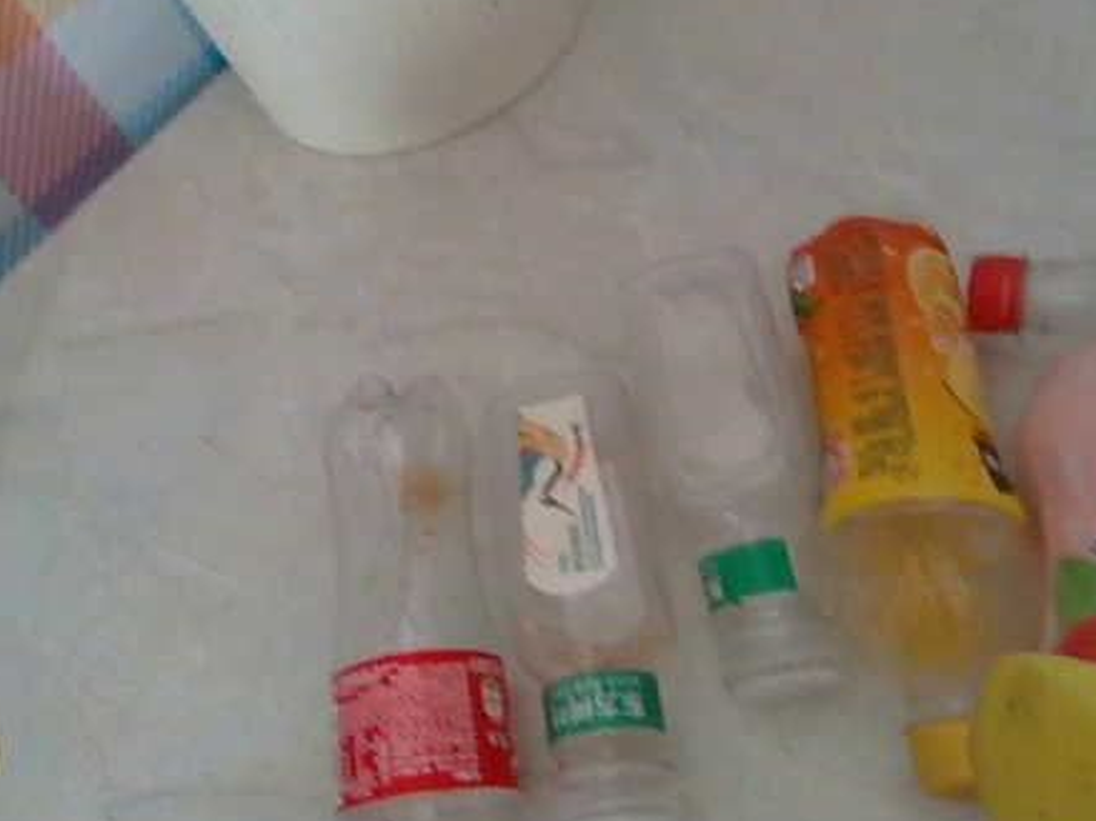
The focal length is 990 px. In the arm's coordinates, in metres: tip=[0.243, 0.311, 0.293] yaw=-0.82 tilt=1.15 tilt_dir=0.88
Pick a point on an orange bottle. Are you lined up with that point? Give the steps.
Orange bottle: at (902, 424)
Going straight down, the gripper lands: below the picture
Gap right in the picture ≈ 0.085 m
Gap up in the picture ≈ 0.149 m
Picture right, in the arm's axes = (cos(yaw), sin(yaw)) = (cos(-0.82), sin(-0.82)) = (0.682, -0.731)
Picture up, in the arm's axes = (-sin(yaw), cos(yaw)) = (0.731, 0.682)
Move = gap right * picture right + gap up * picture up = 0.085 * (0.682, -0.731) + 0.149 * (0.731, 0.682) = (0.167, 0.039) m
New position = tip + move = (0.243, 0.311) + (0.167, 0.039) = (0.410, 0.350) m
Distance to move = sqrt(0.167^2 + 0.039^2) = 0.171 m
Lined up (within 0.02 m)? 0.171 >= 0.02, so no
